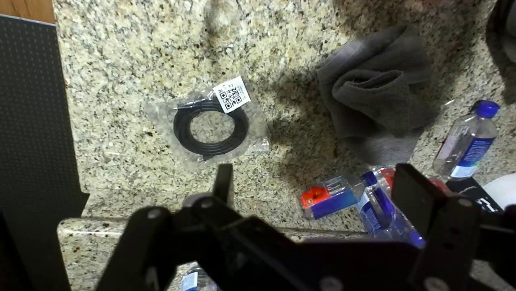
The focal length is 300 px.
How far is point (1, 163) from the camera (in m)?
1.597
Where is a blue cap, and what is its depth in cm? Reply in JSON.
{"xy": [488, 108], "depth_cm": 55.3}
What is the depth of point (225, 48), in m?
0.463
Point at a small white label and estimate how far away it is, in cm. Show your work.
Pixel: (230, 91)
Edges: (226, 81), (238, 107)
Span in pixels = sqrt((238 - 226)^2 + (107 - 81)^2) = 29 px
Real span ≈ 4.8 cm
Distance from the camera = focal length * real span / span in pixels = 300 * 4.8 / 29 = 49.7 cm
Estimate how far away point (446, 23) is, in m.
0.482
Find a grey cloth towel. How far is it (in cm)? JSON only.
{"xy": [371, 74], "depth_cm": 44.1}
